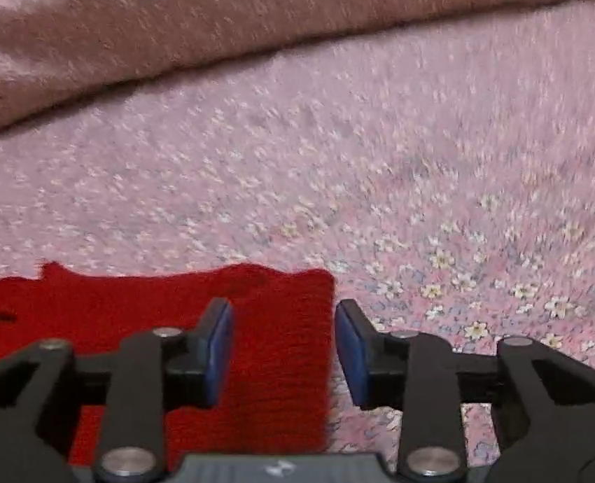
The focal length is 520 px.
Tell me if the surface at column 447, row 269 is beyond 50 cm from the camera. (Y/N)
N.
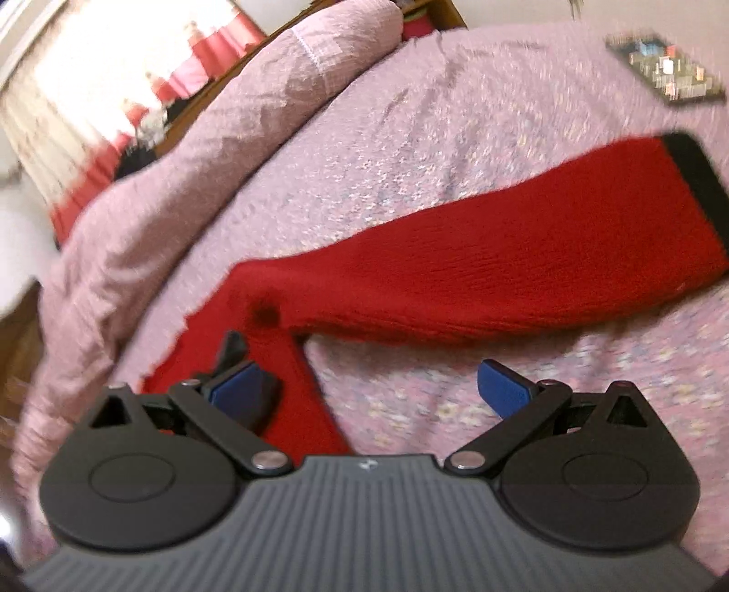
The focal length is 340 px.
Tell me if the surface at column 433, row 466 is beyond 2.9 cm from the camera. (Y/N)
Y.
